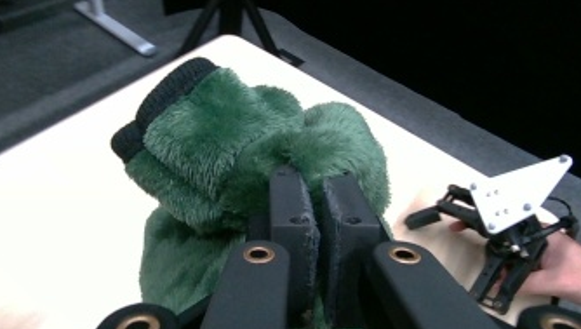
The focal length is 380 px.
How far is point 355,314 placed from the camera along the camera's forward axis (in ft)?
0.275

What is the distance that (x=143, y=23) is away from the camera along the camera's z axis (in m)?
1.821

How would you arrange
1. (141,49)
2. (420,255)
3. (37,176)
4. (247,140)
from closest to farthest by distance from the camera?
(420,255)
(247,140)
(37,176)
(141,49)

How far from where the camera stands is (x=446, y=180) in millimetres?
534

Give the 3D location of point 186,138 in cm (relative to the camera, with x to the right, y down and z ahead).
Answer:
(-3.3, -0.8, 11.7)

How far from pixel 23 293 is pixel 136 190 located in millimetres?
147

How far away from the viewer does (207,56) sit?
616 millimetres

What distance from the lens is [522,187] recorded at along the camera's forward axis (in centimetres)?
34.4

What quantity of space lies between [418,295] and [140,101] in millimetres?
526

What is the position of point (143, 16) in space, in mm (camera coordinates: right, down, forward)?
(-736, -739, 1864)

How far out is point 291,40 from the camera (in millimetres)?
1891

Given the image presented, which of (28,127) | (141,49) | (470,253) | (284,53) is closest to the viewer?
(470,253)

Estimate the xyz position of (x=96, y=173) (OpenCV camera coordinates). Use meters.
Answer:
(-0.228, 0.010, 0.433)

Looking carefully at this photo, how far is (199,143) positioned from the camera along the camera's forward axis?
116 millimetres

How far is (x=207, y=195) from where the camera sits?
116mm

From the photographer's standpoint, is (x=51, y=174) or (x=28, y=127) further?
(x=28, y=127)

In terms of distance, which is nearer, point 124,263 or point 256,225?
point 256,225

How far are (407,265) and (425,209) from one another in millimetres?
406

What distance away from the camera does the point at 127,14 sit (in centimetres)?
184.7

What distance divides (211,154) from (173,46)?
1.802 metres

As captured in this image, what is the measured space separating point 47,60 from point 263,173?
5.855ft

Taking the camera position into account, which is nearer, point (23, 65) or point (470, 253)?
point (470, 253)

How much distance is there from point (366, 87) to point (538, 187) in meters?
1.462
